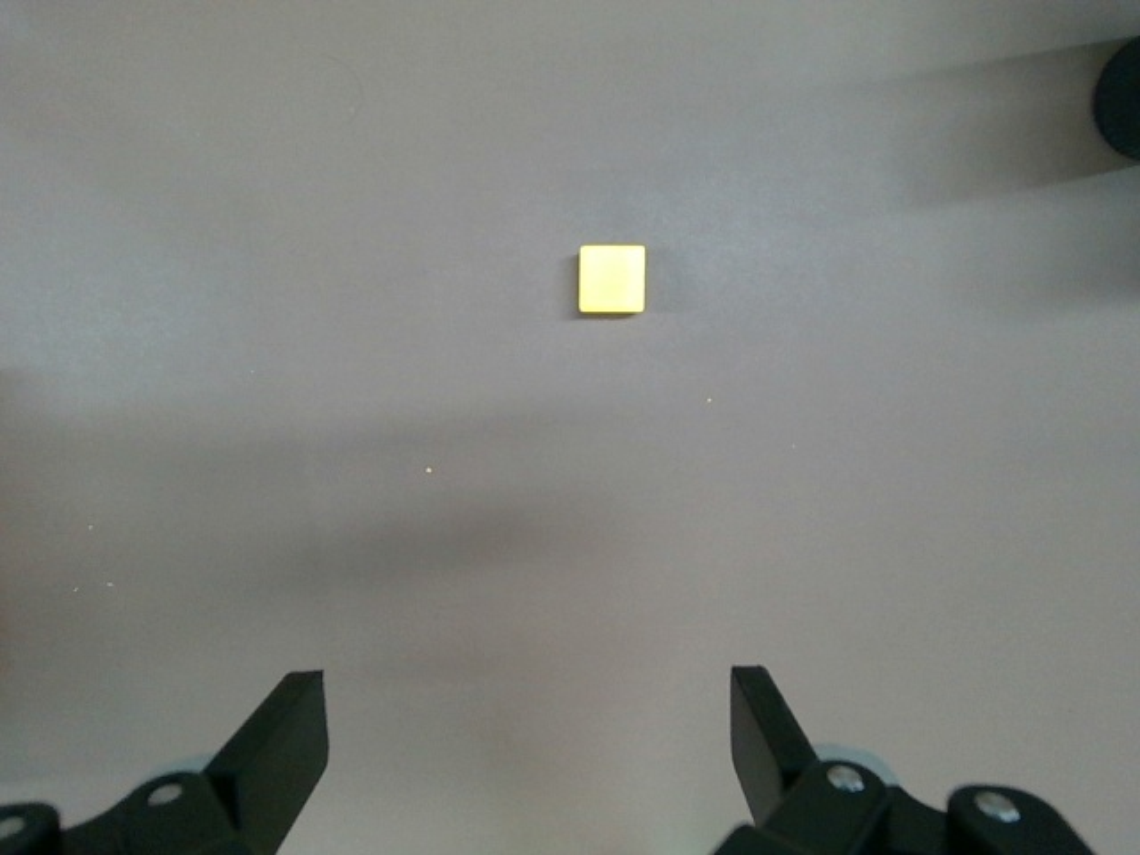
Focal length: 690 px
How far from the camera would you say the yellow block is (centimetres)? Round it. Tell me briefly.
Roughly 52 cm.
Quick one: is the yellow block under 3 cm wide?
no
